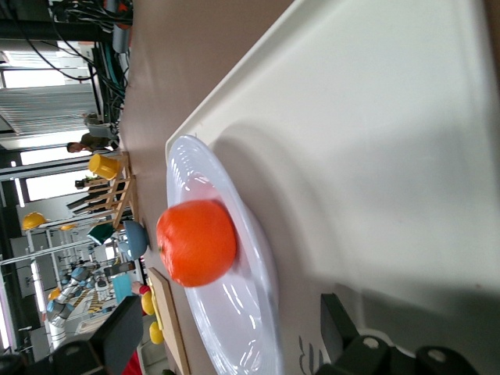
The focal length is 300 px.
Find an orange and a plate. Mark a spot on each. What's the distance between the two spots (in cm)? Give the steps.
Orange: at (195, 230), depth ≈ 24.2 cm
Plate: at (235, 308), depth ≈ 29.4 cm
Gap across the image ≈ 8.8 cm
Depth gap = 29.4 - 24.2 = 5.2 cm
Straight-line distance = √(gap across the image² + depth gap²) = √(8.8² + 5.2²) = 10.2 cm
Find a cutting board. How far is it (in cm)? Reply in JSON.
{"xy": [173, 335], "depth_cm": 75.7}
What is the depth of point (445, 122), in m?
0.092
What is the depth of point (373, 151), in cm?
11.9
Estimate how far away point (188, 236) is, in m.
0.239
